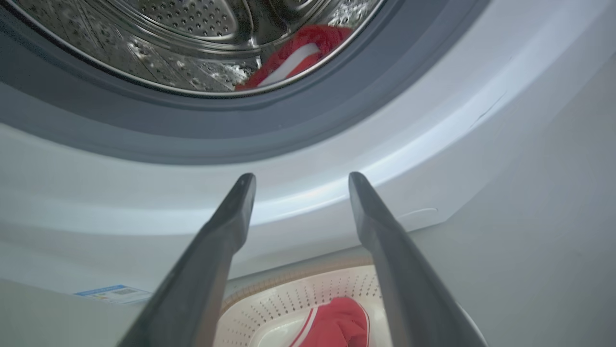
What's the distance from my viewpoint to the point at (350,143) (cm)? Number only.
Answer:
22.9
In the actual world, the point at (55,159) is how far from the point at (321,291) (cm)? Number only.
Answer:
34.3
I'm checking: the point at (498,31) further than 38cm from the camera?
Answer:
no
